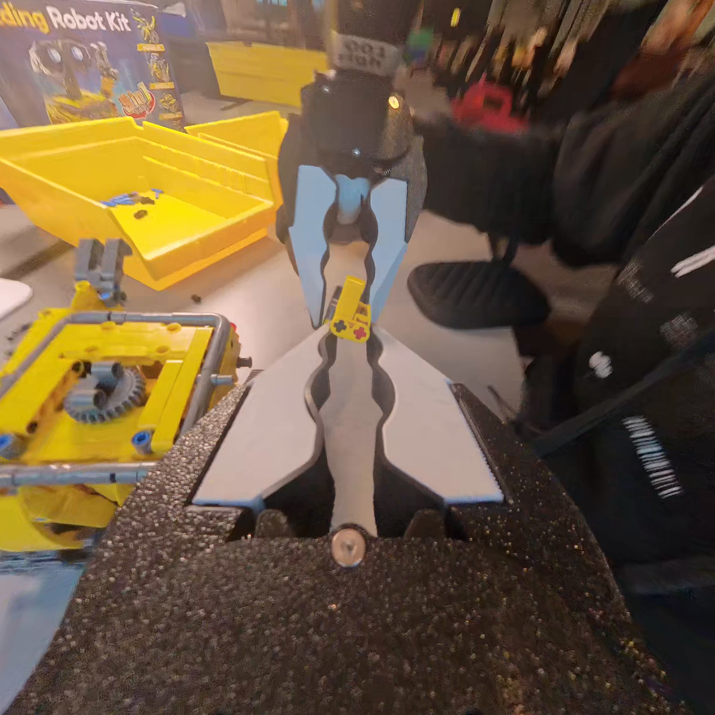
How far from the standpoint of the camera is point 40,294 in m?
0.335

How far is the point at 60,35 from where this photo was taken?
415mm

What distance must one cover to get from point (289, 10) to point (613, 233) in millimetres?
3370

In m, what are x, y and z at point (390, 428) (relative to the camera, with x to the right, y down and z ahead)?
(0.009, 0.019, 0.081)

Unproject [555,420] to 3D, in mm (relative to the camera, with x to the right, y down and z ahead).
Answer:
(162, 52, 246)

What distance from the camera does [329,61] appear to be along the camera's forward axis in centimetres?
18.2

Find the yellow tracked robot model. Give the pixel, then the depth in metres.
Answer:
(104, 368), 0.131 metres

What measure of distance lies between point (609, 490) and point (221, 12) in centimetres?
127.3

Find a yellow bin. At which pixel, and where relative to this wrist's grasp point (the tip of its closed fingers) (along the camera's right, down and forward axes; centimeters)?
(174, 217), offset (-29.0, -20.8, 32.2)

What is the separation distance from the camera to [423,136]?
0.934 feet

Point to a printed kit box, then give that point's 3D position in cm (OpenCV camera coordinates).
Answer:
[89,62], at (-40.0, -44.0, 44.7)

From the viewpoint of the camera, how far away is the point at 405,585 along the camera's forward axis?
4.7cm

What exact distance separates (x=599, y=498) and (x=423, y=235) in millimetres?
449

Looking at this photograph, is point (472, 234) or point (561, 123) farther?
point (561, 123)

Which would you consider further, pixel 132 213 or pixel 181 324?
pixel 132 213

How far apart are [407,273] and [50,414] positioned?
15.58 inches

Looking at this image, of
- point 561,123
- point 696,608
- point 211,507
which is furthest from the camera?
point 561,123

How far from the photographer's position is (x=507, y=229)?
0.363m

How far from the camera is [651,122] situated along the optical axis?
0.253 metres

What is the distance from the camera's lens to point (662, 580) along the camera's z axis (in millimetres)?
154
